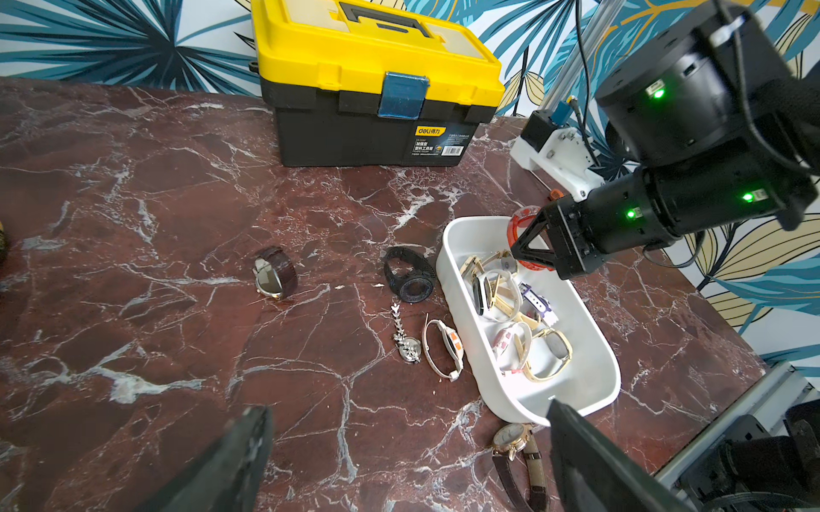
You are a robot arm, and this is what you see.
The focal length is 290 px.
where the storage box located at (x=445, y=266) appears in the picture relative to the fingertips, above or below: Above.
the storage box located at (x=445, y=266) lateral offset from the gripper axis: Right 47 millimeters.
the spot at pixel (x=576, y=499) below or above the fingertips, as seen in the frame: Below.
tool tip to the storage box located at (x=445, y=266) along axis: 261 millimeters.
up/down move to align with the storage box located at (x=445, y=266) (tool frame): Down 90 millimeters.
